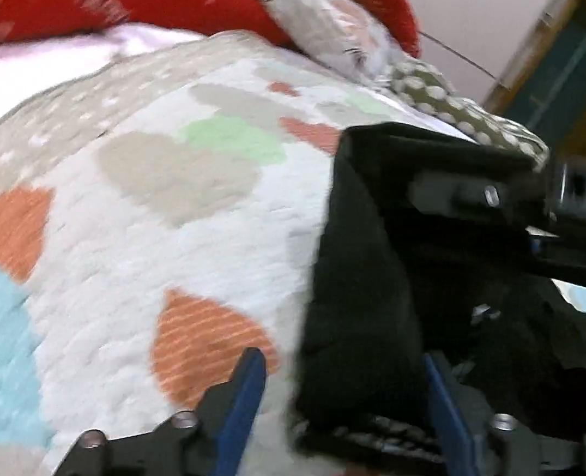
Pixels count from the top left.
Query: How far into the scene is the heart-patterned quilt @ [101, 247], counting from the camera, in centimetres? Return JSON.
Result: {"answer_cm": 16.3}
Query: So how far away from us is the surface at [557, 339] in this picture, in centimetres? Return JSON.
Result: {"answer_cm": 20.2}
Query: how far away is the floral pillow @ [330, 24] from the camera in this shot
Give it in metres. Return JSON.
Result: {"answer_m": 0.597}
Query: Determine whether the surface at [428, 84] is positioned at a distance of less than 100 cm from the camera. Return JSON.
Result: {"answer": true}
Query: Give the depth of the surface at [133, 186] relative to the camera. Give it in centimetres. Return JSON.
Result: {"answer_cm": 20.7}
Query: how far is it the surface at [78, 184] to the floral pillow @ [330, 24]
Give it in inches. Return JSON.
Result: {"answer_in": 24.1}
